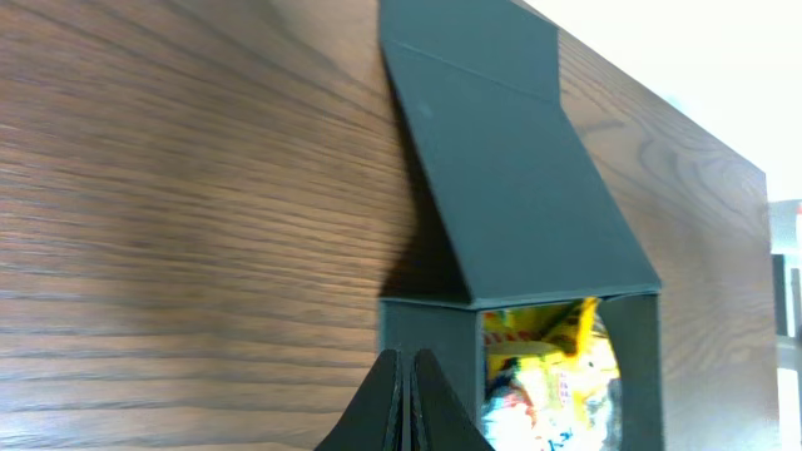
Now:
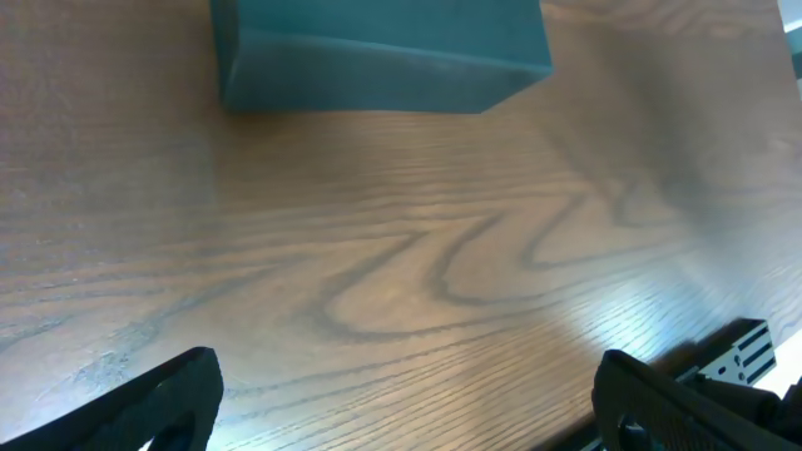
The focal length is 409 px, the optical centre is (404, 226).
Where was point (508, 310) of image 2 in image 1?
out of view
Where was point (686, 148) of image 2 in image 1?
out of view
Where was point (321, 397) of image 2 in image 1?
out of view
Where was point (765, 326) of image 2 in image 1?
out of view
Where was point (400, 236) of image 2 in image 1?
out of view
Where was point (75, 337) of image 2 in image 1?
out of view
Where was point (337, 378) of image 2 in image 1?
out of view
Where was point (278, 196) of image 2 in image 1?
out of view
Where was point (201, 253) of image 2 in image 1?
out of view
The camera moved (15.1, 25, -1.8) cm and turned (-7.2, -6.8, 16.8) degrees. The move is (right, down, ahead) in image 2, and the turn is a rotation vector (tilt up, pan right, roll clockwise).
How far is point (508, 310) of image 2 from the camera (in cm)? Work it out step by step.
Same point in image 1: out of view, so can't triangulate
Estimated depth: about 34.5 cm
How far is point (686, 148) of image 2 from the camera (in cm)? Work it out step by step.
Same point in image 1: out of view, so can't triangulate
Estimated depth: about 50.7 cm
